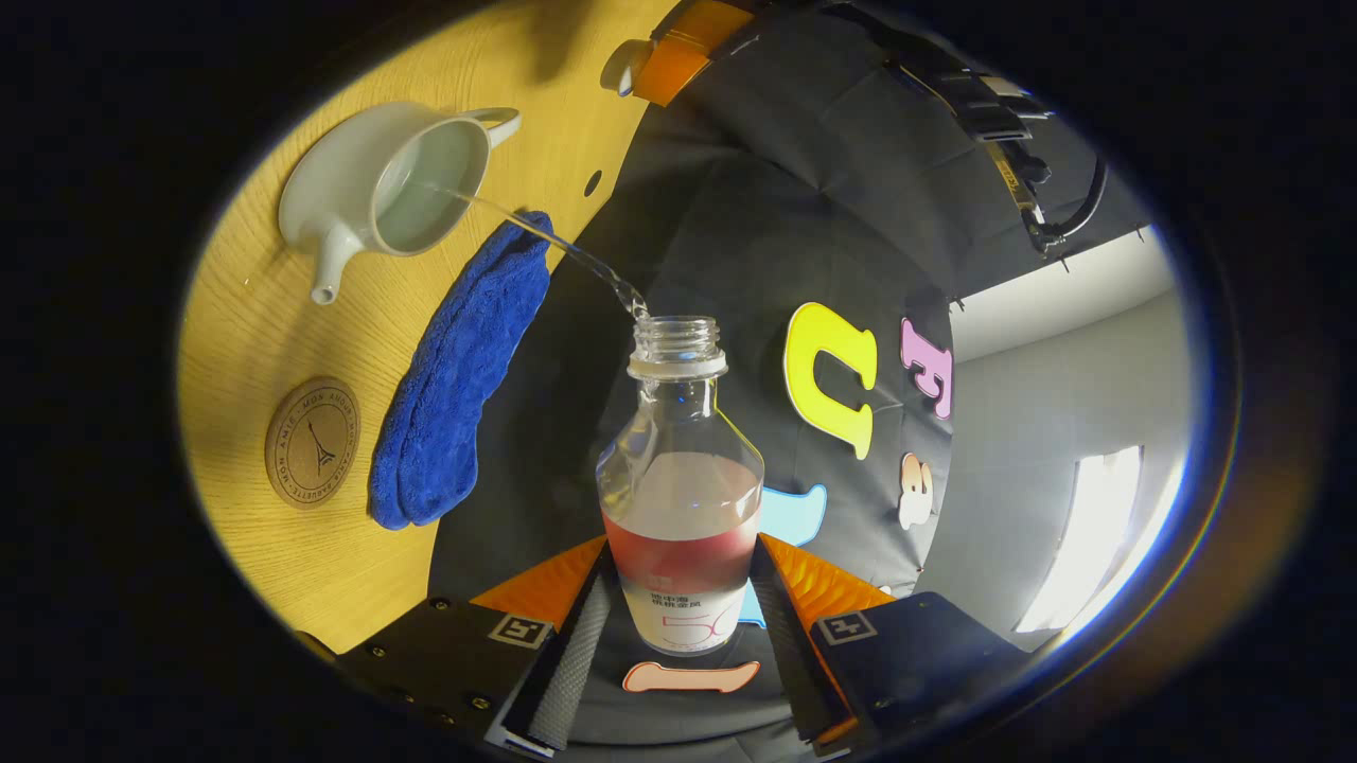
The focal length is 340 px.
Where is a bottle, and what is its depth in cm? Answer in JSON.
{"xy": [681, 464], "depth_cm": 10.1}
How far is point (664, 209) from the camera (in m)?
0.657
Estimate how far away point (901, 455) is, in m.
0.756
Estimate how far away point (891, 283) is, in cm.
91.3
